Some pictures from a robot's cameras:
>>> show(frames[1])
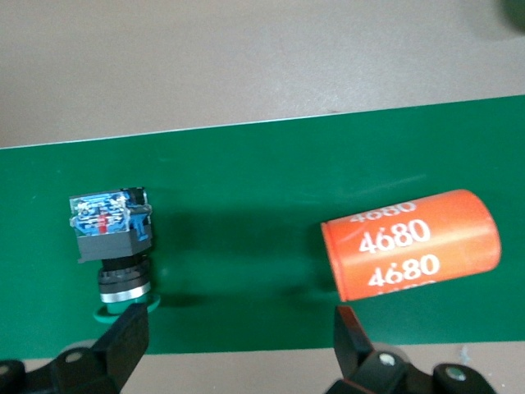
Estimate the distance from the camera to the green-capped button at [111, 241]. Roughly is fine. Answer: 18 cm
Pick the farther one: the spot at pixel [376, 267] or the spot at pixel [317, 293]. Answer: The spot at pixel [317, 293]
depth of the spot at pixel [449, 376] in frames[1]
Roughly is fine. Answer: 9 cm
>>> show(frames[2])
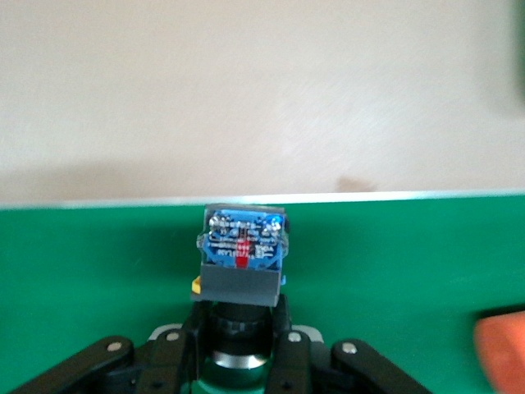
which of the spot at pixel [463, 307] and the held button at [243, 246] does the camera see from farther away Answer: The spot at pixel [463, 307]
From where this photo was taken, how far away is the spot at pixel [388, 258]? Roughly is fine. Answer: 17 cm
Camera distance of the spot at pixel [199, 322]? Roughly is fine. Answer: 13 cm
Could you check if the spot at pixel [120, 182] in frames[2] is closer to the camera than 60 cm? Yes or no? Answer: Yes
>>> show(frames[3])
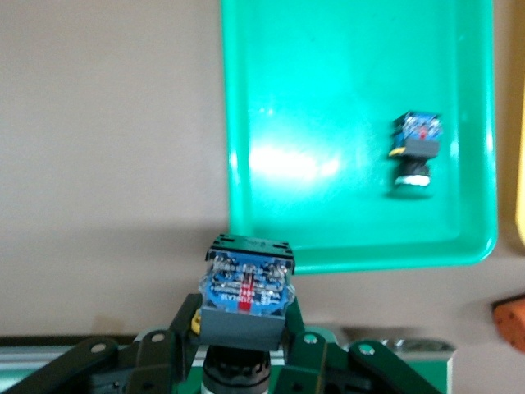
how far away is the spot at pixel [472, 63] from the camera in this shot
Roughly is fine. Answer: 31 cm
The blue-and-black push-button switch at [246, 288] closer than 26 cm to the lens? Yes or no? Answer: Yes
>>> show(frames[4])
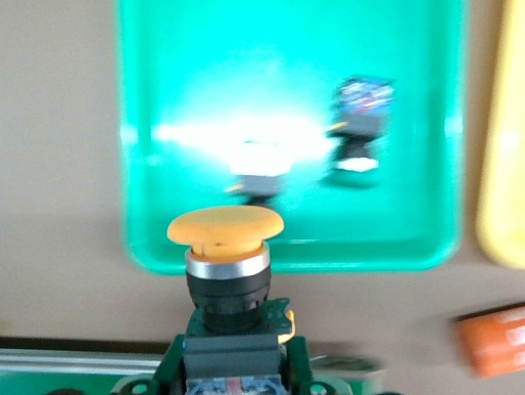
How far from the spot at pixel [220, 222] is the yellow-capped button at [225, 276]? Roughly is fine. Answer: 2 cm
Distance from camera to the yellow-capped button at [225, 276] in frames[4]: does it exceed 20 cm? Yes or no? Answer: No
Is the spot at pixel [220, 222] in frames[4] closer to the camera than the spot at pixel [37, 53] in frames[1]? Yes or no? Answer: Yes
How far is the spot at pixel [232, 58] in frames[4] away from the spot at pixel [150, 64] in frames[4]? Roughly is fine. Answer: 6 cm
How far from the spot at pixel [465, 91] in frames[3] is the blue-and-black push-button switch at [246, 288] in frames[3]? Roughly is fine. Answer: 31 cm
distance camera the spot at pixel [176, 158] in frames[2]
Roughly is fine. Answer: 25 cm
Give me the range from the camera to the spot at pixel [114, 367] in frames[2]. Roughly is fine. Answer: 10 cm
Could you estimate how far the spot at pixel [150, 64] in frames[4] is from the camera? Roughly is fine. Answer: 31 cm
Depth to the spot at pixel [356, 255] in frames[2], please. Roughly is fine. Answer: 17 cm
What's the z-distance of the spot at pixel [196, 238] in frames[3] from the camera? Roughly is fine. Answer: 31 cm
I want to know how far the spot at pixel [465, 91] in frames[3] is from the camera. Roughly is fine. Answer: 31 cm
